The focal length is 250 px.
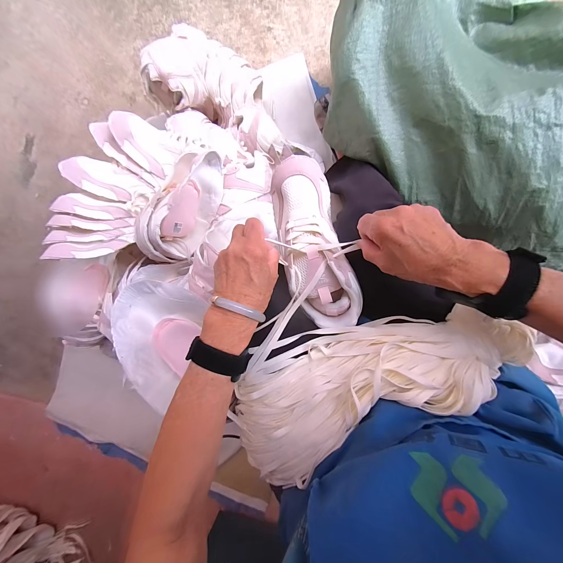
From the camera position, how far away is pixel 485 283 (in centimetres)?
21.2

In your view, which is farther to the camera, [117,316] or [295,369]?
[117,316]

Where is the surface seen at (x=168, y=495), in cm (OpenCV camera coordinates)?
(-9.7, 18.4, 21.4)

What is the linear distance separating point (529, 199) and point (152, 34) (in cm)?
128.9

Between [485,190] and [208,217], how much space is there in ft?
1.854

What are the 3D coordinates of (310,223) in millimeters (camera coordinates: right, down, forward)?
(40, -79, 338)

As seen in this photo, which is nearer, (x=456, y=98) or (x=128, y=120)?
(x=456, y=98)

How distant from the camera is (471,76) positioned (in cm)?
42.1

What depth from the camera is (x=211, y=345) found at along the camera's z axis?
250 millimetres

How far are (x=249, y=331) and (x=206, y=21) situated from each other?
3.922 feet

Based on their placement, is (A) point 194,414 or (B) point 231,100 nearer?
(A) point 194,414

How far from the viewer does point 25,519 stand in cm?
83.7

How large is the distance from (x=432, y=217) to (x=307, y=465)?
0.334 metres

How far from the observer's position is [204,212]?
0.579 metres

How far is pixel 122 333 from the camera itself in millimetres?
387

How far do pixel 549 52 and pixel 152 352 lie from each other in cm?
86.9

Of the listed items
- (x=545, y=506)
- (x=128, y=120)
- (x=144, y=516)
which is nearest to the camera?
(x=545, y=506)

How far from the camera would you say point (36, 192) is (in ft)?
3.135

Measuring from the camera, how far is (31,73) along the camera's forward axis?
3.283 feet

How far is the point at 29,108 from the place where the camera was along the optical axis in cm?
98.3

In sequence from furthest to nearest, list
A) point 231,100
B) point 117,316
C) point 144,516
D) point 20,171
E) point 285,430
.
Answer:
point 20,171 > point 231,100 > point 117,316 > point 285,430 > point 144,516

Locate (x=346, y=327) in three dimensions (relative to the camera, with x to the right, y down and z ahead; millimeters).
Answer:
(94, 66, 358)

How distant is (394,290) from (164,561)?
0.358 m
